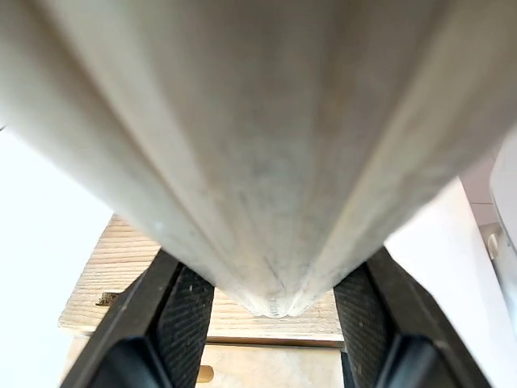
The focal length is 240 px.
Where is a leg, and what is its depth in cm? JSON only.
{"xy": [266, 137], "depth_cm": 3.9}
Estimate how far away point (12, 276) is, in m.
0.276
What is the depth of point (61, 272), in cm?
27.2
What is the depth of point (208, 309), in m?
0.081
